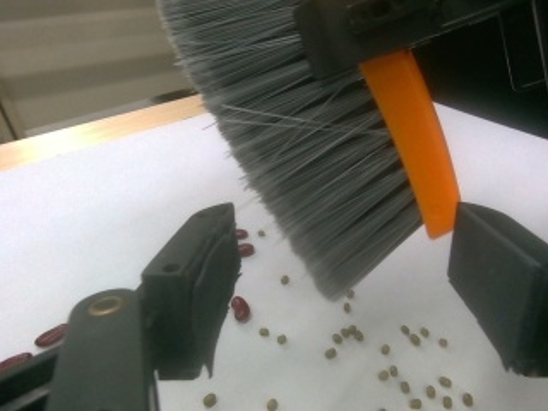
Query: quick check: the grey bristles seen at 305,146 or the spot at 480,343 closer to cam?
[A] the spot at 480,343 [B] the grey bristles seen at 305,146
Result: B
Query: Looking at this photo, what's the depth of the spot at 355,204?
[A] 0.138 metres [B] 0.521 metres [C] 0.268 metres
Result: A
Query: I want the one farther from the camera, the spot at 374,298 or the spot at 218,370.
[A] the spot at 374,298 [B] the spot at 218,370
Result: A
